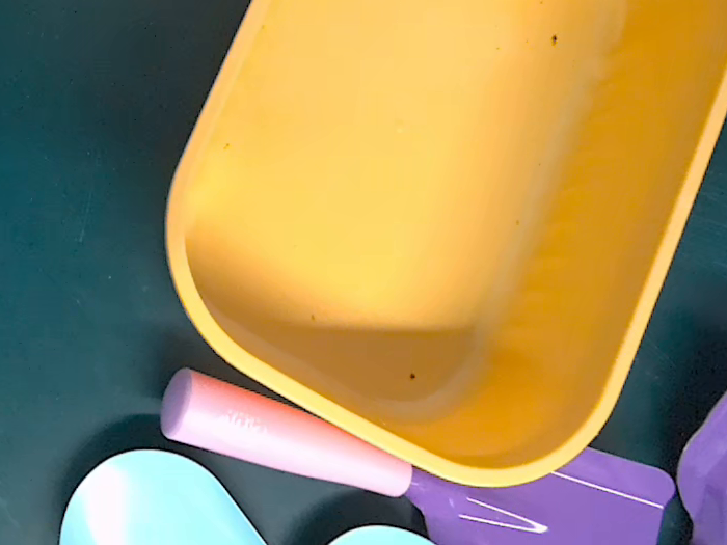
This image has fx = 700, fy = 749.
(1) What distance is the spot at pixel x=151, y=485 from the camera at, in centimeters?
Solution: 26 centimeters
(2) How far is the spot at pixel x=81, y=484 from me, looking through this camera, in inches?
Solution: 10 inches
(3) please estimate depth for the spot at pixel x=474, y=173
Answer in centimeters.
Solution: 33 centimeters
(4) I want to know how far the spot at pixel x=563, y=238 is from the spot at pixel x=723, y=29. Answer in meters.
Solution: 0.09 meters
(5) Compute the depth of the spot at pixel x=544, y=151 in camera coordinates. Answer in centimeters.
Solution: 34 centimeters
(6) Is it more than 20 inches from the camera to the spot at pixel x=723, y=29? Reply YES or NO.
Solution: NO
